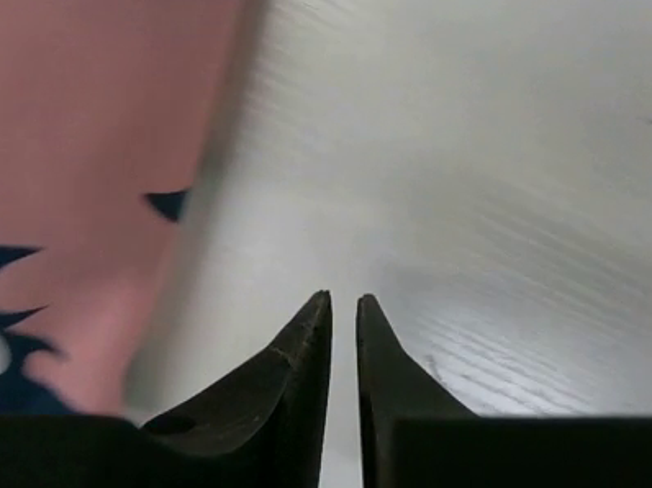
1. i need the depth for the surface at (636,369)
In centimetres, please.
19.3 cm
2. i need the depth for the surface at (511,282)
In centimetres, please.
18.7 cm
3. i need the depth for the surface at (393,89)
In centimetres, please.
17.1 cm
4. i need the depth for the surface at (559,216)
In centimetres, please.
17.8 cm
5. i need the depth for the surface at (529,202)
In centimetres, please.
17.8 cm
